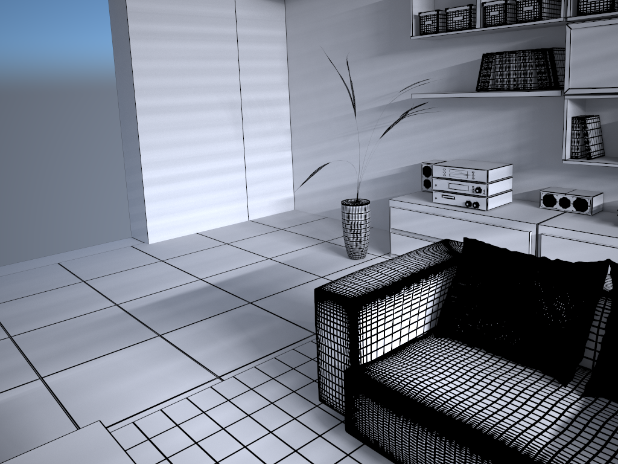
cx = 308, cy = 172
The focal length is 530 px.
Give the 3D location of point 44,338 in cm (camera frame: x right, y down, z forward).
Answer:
(-146, 91, 293)

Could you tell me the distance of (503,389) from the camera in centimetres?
174

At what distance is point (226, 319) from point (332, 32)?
9.65 ft

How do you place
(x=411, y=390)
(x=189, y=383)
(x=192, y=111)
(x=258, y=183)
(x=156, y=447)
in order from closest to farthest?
1. (x=411, y=390)
2. (x=156, y=447)
3. (x=189, y=383)
4. (x=192, y=111)
5. (x=258, y=183)

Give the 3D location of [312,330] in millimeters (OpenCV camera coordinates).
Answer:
(18, 857, 2888)

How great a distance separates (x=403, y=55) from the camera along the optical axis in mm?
4384

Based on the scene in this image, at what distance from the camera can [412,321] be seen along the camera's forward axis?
6.92 feet

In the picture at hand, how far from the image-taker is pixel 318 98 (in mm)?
5229

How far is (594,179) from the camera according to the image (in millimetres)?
3391

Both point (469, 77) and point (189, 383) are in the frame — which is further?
point (469, 77)

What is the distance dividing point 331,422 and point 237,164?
339 centimetres

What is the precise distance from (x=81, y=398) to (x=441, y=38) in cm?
332

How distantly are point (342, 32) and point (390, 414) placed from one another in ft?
12.3

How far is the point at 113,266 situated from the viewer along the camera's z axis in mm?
4120

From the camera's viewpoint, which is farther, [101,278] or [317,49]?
[317,49]

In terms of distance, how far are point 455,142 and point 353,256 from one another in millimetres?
1183

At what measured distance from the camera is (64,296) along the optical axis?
11.6 ft

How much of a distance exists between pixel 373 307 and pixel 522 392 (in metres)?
0.55

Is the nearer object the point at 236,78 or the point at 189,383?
the point at 189,383

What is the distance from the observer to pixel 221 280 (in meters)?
3.71

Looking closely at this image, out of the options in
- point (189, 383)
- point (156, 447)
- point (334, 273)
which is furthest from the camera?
point (334, 273)

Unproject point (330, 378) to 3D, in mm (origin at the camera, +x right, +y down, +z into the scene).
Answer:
(82, 784, 2030)

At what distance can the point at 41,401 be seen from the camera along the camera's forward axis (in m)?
2.32
